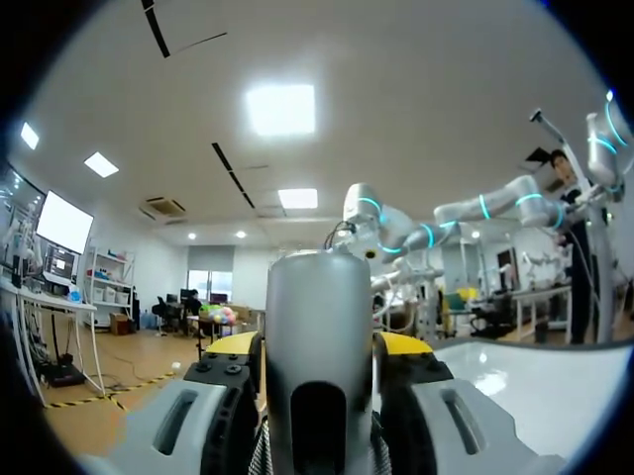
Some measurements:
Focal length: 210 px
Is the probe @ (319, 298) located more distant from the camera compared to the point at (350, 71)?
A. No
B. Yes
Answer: A
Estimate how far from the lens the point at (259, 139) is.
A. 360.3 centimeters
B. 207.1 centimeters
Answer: B
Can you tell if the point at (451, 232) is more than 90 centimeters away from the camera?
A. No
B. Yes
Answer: A
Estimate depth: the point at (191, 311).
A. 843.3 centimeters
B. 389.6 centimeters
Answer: B
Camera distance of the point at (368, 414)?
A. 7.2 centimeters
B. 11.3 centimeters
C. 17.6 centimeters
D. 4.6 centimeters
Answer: A
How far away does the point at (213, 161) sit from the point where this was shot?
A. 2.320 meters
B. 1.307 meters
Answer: A
